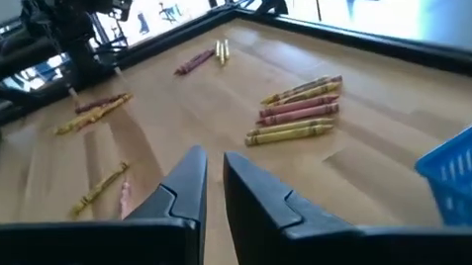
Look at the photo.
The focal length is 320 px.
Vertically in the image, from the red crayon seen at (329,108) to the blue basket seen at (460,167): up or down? Down.
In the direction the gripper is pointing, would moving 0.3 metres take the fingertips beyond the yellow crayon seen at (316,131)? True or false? True.
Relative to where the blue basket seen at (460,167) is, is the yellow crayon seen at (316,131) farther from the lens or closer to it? Farther.
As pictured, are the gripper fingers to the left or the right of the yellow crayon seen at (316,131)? Left.
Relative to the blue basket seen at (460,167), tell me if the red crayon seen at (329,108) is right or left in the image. Left.
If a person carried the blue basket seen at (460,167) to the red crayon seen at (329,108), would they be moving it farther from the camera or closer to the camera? Farther.
